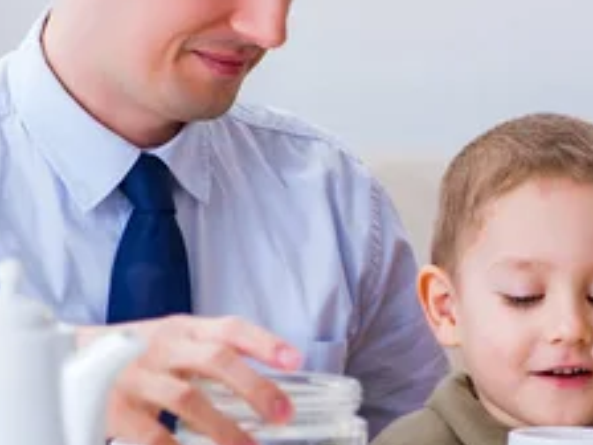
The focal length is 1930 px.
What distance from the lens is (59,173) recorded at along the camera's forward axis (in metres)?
1.87

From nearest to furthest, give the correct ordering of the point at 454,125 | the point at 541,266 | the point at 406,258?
the point at 541,266 < the point at 406,258 < the point at 454,125

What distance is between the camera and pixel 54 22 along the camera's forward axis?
6.40 feet

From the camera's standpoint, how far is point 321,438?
1.12 m

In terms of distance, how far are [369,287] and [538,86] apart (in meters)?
1.44

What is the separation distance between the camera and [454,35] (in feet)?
11.2

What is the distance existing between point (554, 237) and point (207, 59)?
0.38 meters

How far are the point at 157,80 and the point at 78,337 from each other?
0.70 meters

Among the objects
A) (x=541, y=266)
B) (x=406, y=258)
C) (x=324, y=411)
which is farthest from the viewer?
(x=406, y=258)

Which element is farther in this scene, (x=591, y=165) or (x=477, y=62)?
(x=477, y=62)

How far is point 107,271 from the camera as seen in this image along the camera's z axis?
1.86 metres

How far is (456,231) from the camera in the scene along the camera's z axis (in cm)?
175

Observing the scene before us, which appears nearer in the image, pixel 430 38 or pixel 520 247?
pixel 520 247

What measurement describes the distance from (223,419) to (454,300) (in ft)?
2.26

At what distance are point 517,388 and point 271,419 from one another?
1.88 ft

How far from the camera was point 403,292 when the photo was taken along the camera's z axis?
2.10 metres

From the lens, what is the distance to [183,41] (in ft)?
5.90

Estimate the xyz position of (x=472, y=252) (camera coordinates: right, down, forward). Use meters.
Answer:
(0.16, 0.03, 1.71)

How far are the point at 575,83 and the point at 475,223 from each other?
5.84ft

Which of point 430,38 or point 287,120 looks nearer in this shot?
point 287,120

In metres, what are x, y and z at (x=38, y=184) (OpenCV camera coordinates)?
(-0.24, -0.04, 1.87)

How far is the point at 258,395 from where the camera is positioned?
107cm

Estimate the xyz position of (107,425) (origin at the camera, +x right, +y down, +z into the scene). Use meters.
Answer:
(-0.10, 0.11, 1.09)
